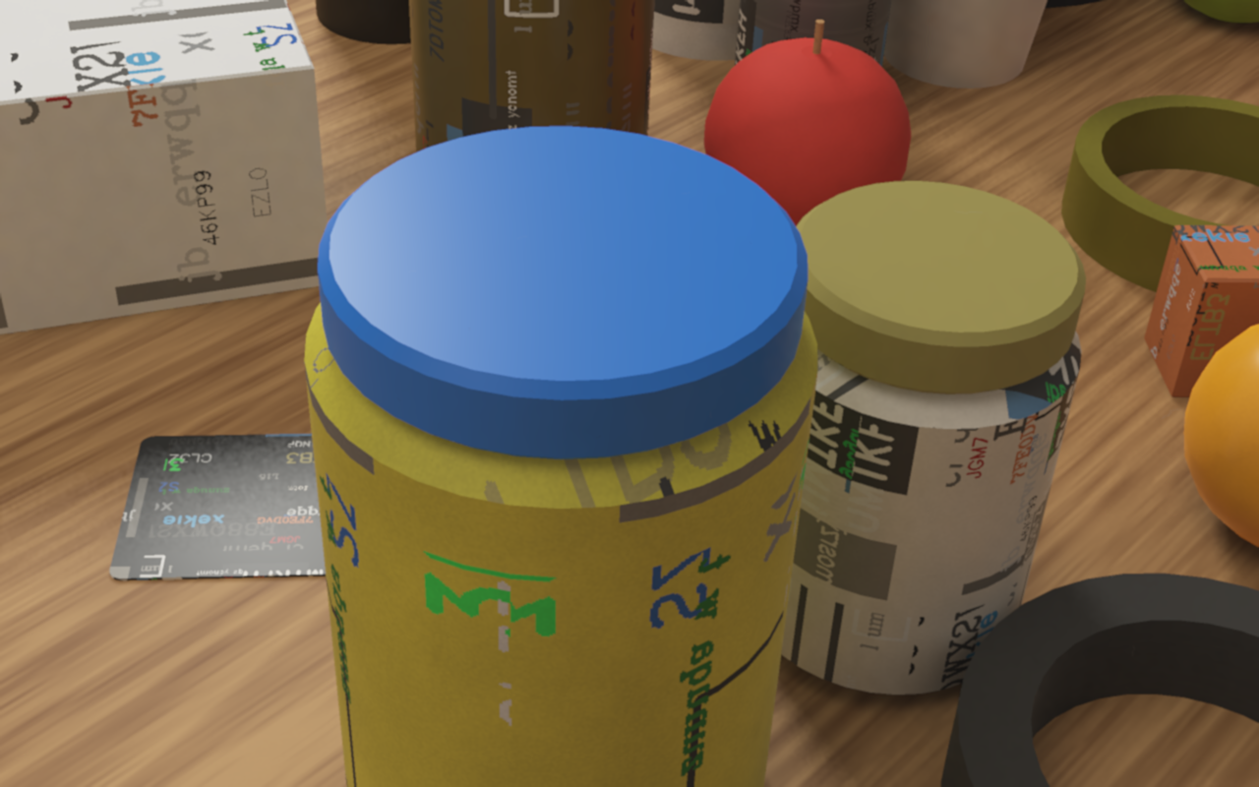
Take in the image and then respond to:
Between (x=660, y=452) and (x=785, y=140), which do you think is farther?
(x=785, y=140)

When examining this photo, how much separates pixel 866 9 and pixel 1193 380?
0.565 feet

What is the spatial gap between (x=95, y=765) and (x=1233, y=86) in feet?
1.56

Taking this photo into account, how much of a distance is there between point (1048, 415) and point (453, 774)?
0.14m

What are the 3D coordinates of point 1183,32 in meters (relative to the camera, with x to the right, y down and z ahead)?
(0.218, -0.142, 0.672)

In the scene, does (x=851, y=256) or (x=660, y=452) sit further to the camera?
(x=851, y=256)

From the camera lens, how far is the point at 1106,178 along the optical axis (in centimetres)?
53.1

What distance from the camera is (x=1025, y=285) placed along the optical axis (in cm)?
34.0

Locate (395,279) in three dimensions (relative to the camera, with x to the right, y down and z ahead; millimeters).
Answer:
(-37, -18, 268)

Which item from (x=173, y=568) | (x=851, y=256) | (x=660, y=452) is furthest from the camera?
(x=173, y=568)

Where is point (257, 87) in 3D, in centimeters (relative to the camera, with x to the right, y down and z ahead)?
(-10.1, -8.3, 46.5)

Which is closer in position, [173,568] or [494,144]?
[494,144]

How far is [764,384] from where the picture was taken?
0.27 meters

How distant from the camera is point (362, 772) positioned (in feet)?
1.06

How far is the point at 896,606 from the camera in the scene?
0.36 m

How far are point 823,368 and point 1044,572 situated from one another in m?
0.11

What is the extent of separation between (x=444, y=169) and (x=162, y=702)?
6.07 inches

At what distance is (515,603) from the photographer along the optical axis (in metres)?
0.27

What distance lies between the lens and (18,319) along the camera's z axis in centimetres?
48.4

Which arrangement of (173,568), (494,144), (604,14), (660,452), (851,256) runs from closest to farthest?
(660,452)
(494,144)
(851,256)
(173,568)
(604,14)

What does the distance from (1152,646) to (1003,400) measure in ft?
0.27

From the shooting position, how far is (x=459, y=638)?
10.95 inches

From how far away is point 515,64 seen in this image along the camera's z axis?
1.607ft
